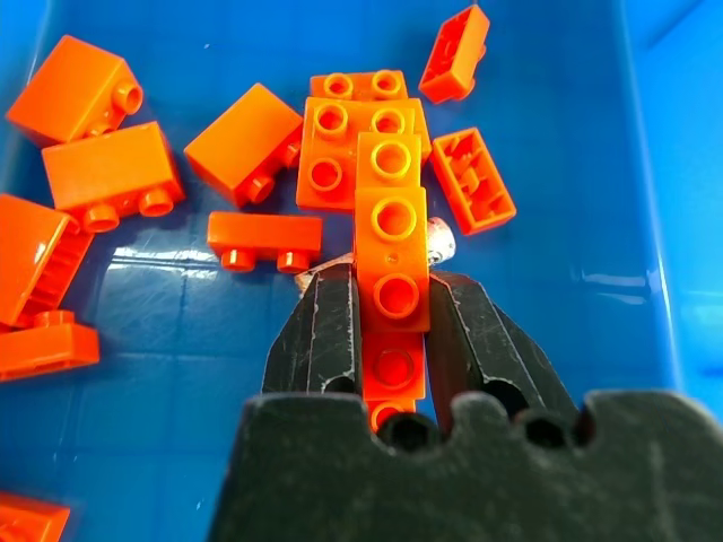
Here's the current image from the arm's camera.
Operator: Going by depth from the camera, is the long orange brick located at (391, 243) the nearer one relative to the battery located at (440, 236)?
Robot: yes
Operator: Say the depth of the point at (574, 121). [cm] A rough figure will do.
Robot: 17
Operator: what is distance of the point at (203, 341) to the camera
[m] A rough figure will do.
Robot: 0.14
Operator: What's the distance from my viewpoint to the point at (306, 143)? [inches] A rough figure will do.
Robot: 5
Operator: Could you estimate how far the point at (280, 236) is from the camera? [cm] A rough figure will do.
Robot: 12
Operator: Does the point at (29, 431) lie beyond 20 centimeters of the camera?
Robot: no
